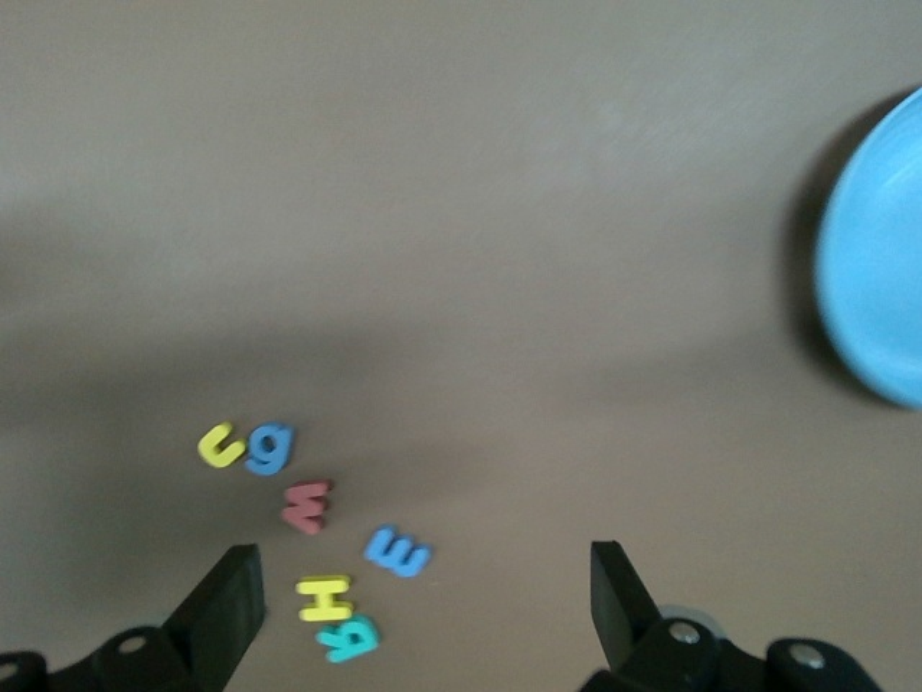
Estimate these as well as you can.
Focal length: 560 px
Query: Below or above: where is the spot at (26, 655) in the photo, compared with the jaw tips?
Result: below
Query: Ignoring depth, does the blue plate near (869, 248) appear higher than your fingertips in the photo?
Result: yes
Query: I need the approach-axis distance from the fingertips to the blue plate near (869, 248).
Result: 0.175 m
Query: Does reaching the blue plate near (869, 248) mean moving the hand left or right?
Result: right
